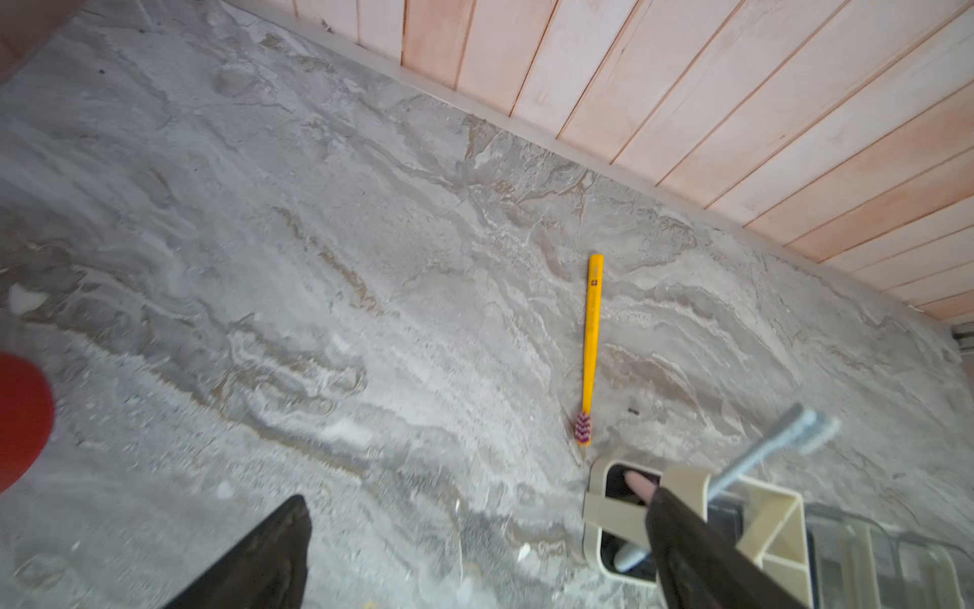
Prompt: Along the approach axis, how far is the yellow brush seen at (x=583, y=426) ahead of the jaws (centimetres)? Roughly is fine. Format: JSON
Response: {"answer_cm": 15}

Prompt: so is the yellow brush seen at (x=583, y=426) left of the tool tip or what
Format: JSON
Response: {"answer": false}

